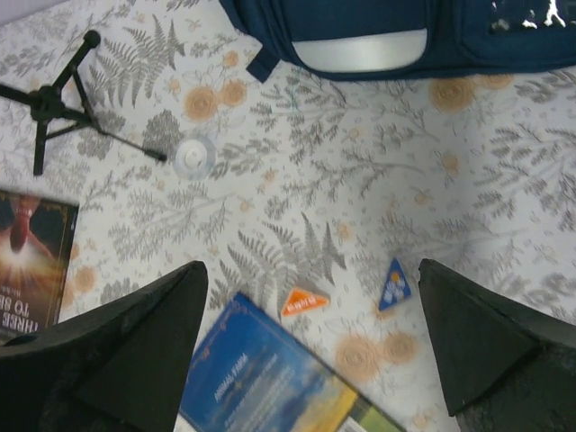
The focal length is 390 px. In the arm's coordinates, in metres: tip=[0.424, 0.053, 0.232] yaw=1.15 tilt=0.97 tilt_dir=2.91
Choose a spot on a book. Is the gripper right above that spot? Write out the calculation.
Book: at (264, 387)
Where the gripper would land: (382, 255)
Offset right in the picture ≈ -0.118 m
Offset up in the picture ≈ -0.130 m
Picture right, in the arm's axes = (cos(yaw), sin(yaw)) = (cos(1.15), sin(1.15)) = (0.408, 0.913)
Picture up, in the arm's axes = (-sin(yaw), cos(yaw)) = (-0.913, 0.408)
Move = offset right × picture right + offset up × picture up = -0.118 × (0.408, 0.913) + (-0.130) × (-0.913, 0.408) = (0.071, -0.161) m
New position = tip + move = (0.424, 0.053) + (0.071, -0.161) = (0.495, -0.108) m
Distance to move = √(0.071² + (-0.161)²) = 0.176 m
Lined up (within 0.02 m)? 0.176 ≥ 0.02, so no
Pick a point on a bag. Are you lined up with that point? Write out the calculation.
Bag: at (354, 40)
Where the gripper would land: (382, 255)
Offset right in the picture ≈ -0.011 m
Offset up in the picture ≈ 0.179 m
Picture right, in the arm's axes = (cos(yaw), sin(yaw)) = (cos(1.15), sin(1.15)) = (0.408, 0.913)
Picture up, in the arm's axes = (-sin(yaw), cos(yaw)) = (-0.913, 0.408)
Move = offset right × picture right + offset up × picture up = -0.011 × (0.408, 0.913) + 0.179 × (-0.913, 0.408) = (-0.168, 0.063) m
New position = tip + move = (0.424, 0.053) + (-0.168, 0.063) = (0.256, 0.116) m
Distance to move = √((-0.168)² + 0.063²) = 0.179 m
Lined up (within 0.02 m)? 0.179 ≥ 0.02, so no
